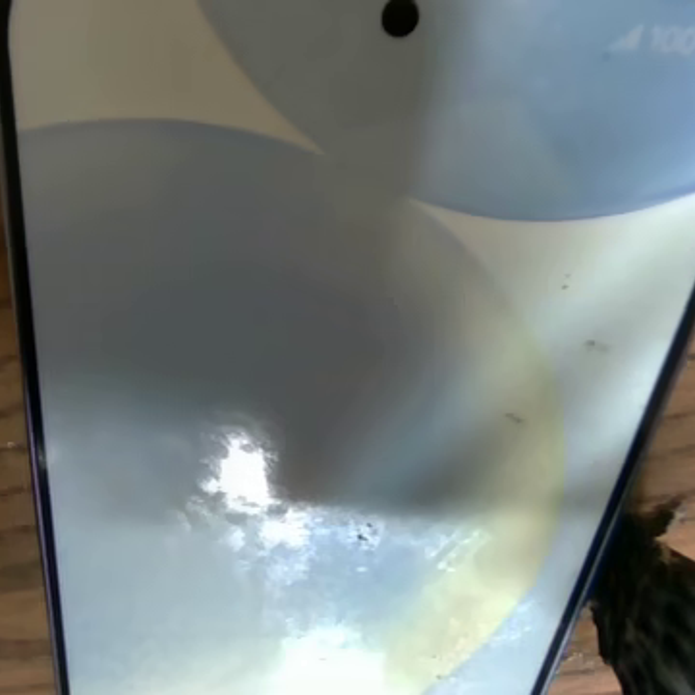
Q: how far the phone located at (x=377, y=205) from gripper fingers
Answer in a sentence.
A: The phone lies roughly 5.9 centimetres from the fingertips.
